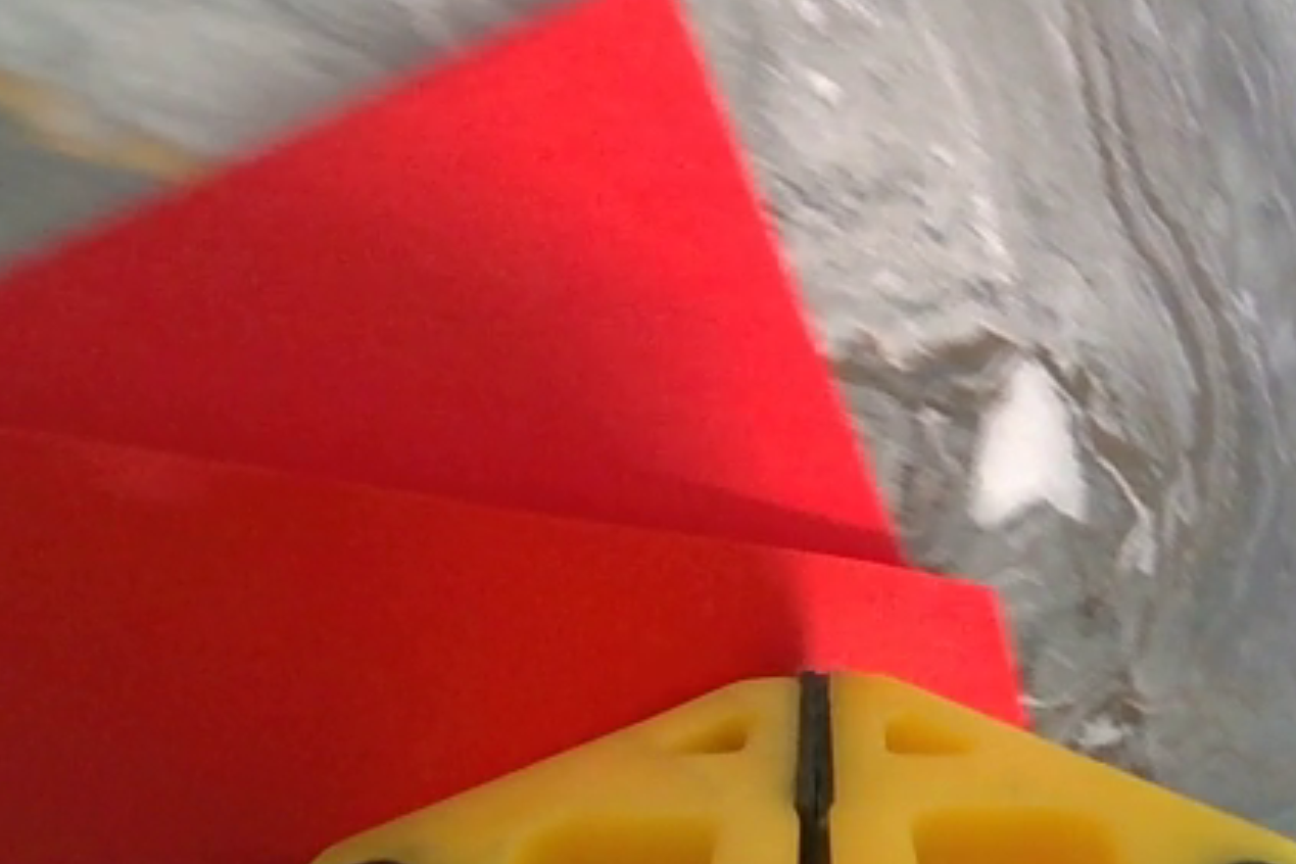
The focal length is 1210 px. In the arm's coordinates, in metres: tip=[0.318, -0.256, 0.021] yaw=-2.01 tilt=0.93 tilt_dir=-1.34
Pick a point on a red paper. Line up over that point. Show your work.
Red paper: pixel (504, 289)
Going straight down, the gripper lands at: (733, 723)
Gap right in the image ≈ -0.025 m
Gap up in the image ≈ 0.034 m
Image right, in the arm's axes = (cos(yaw), sin(yaw)) = (cos(-2.01), sin(-2.01)) = (-0.425, -0.905)
Image up, in the arm's axes = (-sin(yaw), cos(yaw)) = (0.905, -0.425)
Move = gap right × image right + gap up × image up = -0.025 × (-0.425, -0.905) + 0.034 × (0.905, -0.425) = (0.041, 0.008) m
Goal = tip + move = (0.318, -0.256) + (0.041, 0.008) = (0.359, -0.248) m
Distance to move = √(0.041² + 0.008²) = 0.042 m
Lined up to begin with (within 0.02 m)? 0.042 ≥ 0.02, so no
